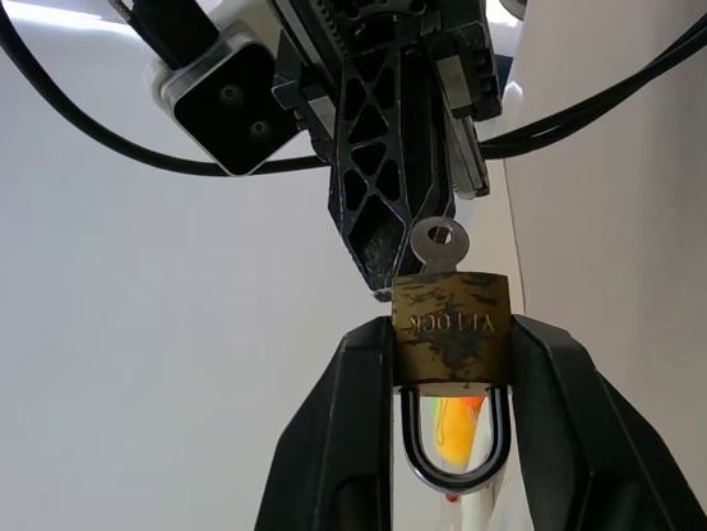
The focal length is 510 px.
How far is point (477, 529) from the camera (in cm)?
42.7
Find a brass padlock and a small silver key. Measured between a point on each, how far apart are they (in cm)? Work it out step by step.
Brass padlock: at (449, 326), depth ~ 9.3 cm
Small silver key: at (439, 243), depth ~ 10.9 cm
Offset across the image ~ 1.7 cm
Depth offset = 10.9 - 9.3 = 1.6 cm
Distance = sqrt(offset across the image**2 + depth offset**2) = sqrt(1.7**2 + 1.6**2) = 2.3 cm
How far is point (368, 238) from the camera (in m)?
0.12
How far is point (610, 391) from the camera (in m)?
0.07
